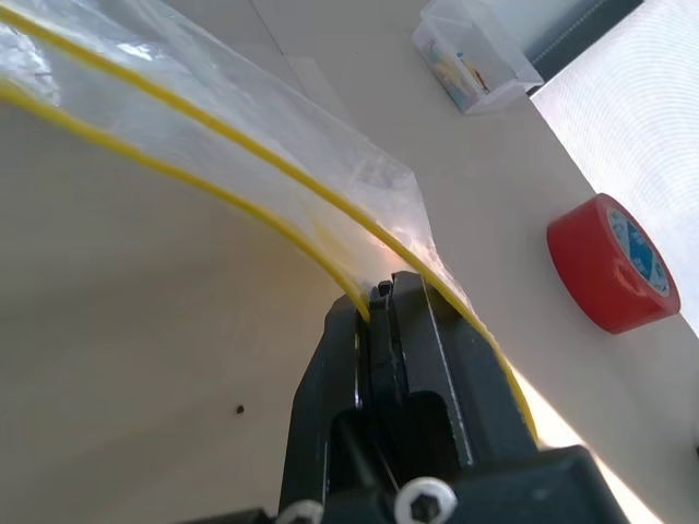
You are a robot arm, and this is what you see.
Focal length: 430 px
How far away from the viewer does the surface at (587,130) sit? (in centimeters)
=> 72.1
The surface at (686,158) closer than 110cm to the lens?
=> yes
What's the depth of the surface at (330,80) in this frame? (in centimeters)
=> 30.2
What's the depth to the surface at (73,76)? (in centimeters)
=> 10.5
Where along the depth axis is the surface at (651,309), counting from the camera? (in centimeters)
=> 35.4
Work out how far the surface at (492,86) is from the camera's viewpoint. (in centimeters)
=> 42.2
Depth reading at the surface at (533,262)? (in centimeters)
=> 36.7
